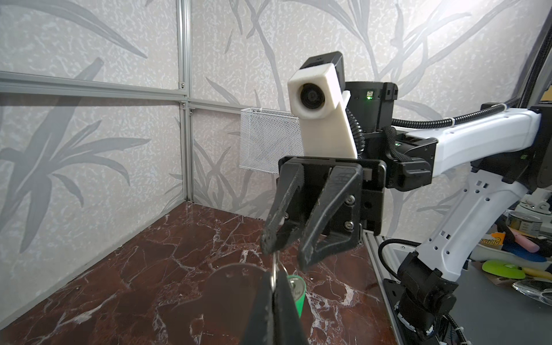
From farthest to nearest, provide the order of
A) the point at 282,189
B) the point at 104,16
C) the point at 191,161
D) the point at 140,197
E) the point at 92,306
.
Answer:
the point at 191,161 > the point at 140,197 > the point at 104,16 > the point at 92,306 > the point at 282,189

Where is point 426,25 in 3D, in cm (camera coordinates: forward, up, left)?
(53.7, 38.2, -42.1)

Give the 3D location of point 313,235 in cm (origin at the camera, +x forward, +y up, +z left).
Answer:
(12.0, -3.7, -2.4)

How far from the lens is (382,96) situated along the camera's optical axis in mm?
220

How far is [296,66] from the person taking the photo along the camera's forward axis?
0.637 meters

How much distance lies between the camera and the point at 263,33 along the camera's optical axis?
2.067 ft

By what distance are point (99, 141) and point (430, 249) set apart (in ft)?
2.560

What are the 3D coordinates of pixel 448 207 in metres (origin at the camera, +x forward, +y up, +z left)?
(0.655, -0.112, -0.587)

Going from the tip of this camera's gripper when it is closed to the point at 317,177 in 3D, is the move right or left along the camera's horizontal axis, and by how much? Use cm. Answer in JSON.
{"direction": "right", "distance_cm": 3.9}

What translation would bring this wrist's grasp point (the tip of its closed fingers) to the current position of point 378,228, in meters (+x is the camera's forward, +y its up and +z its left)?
(0.077, 0.004, -0.092)

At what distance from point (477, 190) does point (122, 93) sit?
2.558 feet

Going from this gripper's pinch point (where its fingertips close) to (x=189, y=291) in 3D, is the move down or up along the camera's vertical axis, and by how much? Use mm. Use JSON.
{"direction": "down", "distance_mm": 203}

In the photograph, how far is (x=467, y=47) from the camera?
0.532m

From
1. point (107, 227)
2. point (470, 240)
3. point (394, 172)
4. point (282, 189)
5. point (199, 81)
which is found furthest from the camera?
point (199, 81)

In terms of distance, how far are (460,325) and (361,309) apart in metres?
0.226

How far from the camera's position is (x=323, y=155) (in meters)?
0.191

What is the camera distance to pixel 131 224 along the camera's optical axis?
0.609 meters

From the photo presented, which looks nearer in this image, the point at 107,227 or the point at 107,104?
the point at 107,104

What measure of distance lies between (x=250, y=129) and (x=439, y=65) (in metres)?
0.588

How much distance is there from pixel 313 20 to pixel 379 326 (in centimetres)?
77.4

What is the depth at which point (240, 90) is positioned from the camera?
69.6 cm

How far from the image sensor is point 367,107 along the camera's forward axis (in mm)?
216

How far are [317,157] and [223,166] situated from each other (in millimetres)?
653

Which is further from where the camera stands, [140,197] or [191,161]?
[191,161]

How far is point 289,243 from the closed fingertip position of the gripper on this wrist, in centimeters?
6.6

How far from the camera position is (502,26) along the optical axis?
505mm

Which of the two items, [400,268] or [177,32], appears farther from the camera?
[177,32]
